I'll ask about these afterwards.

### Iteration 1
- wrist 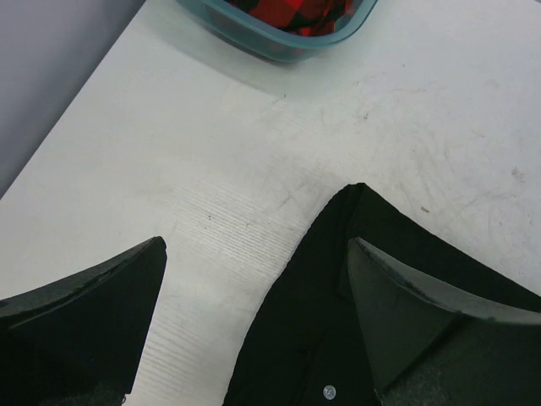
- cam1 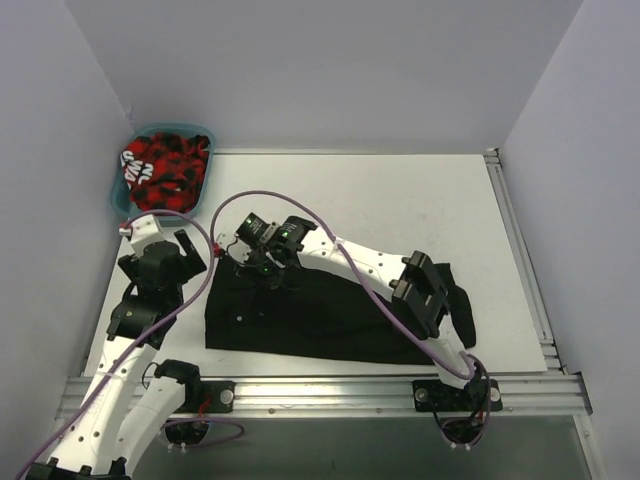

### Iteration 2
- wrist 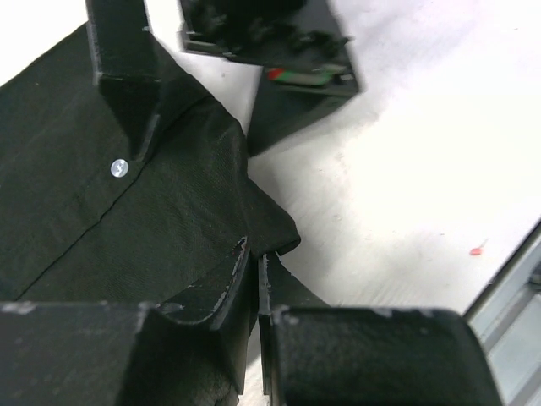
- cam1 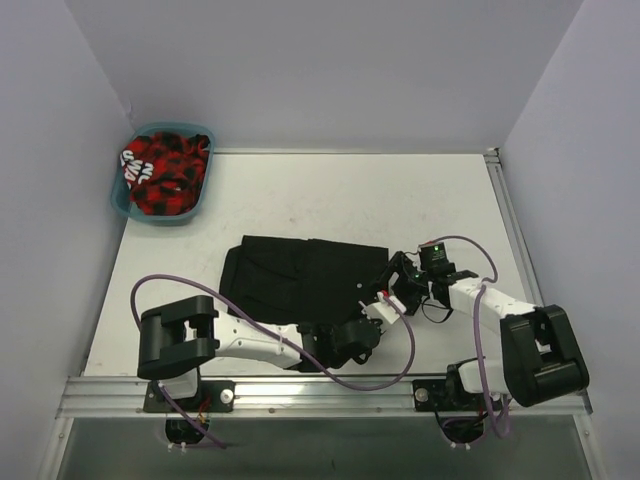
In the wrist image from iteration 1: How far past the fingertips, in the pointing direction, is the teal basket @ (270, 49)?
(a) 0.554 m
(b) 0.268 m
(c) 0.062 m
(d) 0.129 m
(b) 0.268 m
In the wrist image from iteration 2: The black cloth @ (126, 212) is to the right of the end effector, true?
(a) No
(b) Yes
(a) No
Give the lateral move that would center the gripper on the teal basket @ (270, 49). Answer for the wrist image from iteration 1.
right: 0.003 m
